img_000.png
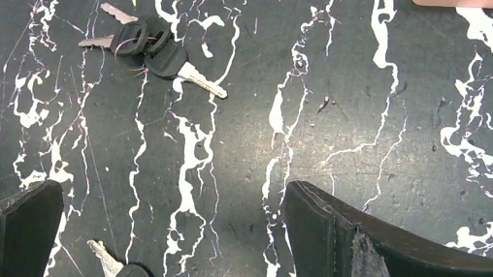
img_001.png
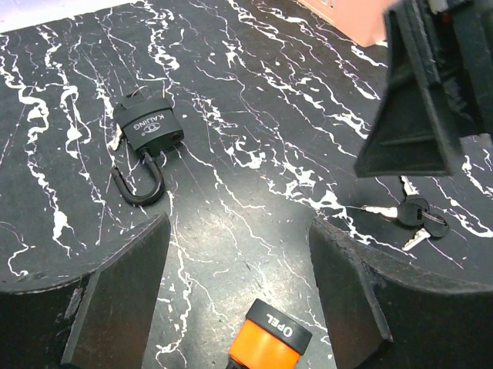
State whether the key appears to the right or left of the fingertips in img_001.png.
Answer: right
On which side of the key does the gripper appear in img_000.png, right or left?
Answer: right
